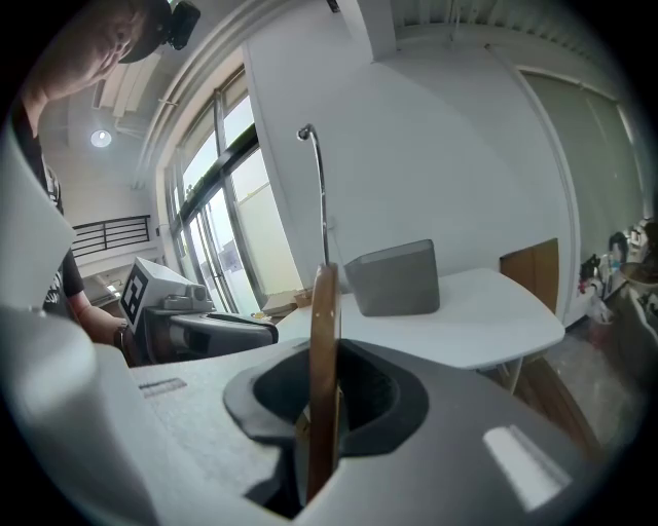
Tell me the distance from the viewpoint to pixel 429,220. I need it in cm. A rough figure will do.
~85 centimeters
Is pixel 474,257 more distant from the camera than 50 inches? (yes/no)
no
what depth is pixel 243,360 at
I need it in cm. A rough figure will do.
~6 centimeters
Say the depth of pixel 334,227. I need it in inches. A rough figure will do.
~43 inches
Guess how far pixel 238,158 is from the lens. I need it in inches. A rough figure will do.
~64 inches
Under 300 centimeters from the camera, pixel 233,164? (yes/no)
yes
